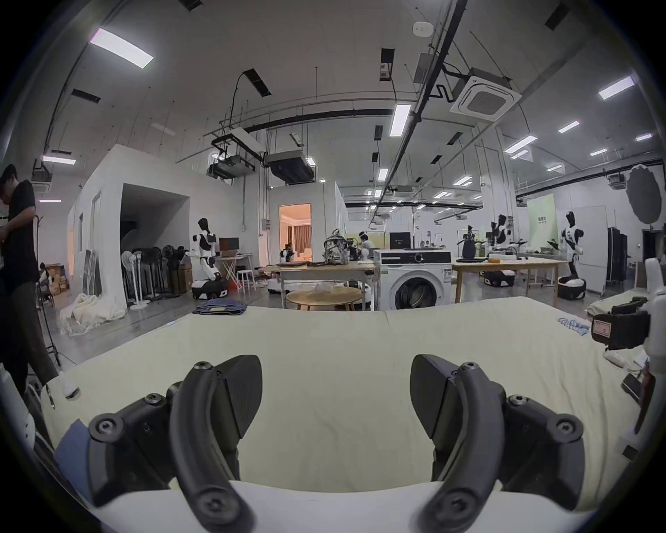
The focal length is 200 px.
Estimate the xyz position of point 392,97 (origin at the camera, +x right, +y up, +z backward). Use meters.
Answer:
(1.345, 3.829, -3.250)

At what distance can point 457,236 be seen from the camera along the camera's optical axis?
7.568m

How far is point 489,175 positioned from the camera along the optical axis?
4808 mm

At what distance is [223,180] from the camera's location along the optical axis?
5683mm

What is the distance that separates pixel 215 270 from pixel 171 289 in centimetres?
164.2

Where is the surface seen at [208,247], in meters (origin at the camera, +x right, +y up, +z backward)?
(-2.404, 0.366, -3.335)

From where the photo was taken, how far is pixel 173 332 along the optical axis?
24.12 inches

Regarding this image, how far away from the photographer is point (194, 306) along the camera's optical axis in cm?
287.6

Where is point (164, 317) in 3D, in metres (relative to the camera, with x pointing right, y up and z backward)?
(-2.562, -0.768, -2.223)

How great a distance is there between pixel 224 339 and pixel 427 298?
1490 millimetres

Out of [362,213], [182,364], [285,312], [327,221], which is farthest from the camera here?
[362,213]

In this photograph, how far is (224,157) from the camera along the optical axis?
4518mm

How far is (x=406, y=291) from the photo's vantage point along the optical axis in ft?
5.038

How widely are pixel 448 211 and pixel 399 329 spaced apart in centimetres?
883.4

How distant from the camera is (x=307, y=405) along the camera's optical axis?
14.18 inches

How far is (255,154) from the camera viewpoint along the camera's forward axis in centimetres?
489.0

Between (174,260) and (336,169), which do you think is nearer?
(174,260)

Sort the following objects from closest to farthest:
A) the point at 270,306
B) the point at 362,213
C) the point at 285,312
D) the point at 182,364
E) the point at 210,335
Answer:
1. the point at 182,364
2. the point at 210,335
3. the point at 285,312
4. the point at 270,306
5. the point at 362,213

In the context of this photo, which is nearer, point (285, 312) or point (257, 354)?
point (257, 354)

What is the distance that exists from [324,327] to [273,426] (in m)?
0.528

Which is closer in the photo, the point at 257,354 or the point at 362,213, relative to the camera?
the point at 257,354

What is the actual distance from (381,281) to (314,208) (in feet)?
18.047

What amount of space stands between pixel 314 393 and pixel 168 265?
4826mm
